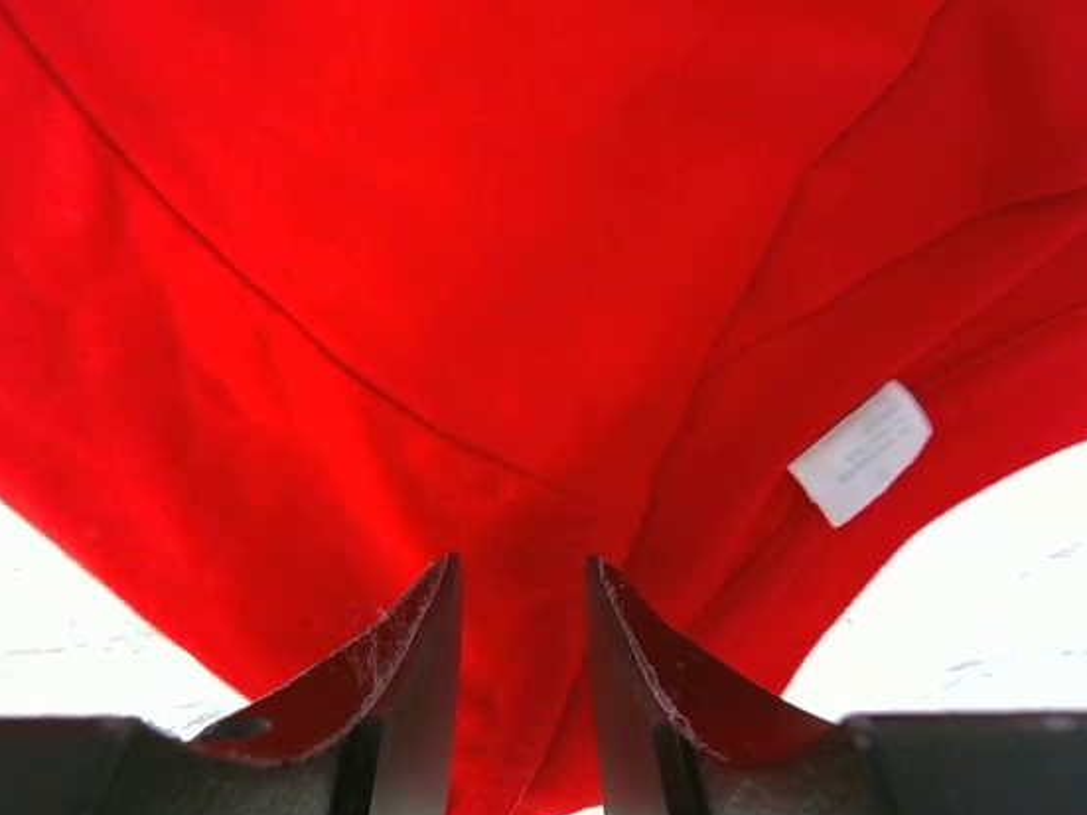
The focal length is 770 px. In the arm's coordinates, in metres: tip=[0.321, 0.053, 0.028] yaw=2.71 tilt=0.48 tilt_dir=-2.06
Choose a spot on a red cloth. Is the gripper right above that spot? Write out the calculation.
Red cloth: at (300, 300)
Spot straight below the gripper: (520, 565)
Error right in the image ≈ -0.038 m
Error up in the image ≈ 0.053 m
Image right, in the arm's axes = (cos(yaw), sin(yaw)) = (cos(2.71), sin(2.71)) = (-0.908, 0.418)
Image up, in the arm's axes = (-sin(yaw), cos(yaw)) = (-0.418, -0.908)
Move = error right × image right + error up × image up = -0.038 × (-0.908, 0.418) + 0.053 × (-0.418, -0.908) = (0.012, -0.064) m
New position = tip + move = (0.321, 0.053) + (0.012, -0.064) = (0.333, -0.011) m
Distance to move = √(0.012² + (-0.064)²) = 0.065 m
Lined up (within 0.02 m)? 0.065 ≥ 0.02, so no
